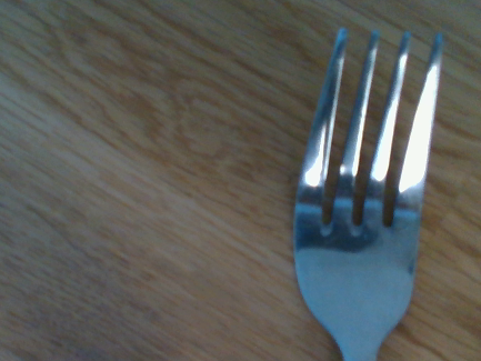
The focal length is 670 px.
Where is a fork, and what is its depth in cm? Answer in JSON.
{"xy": [362, 258], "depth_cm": 14.7}
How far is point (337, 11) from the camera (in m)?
0.15
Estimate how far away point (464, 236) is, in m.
0.15
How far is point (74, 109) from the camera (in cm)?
15.2
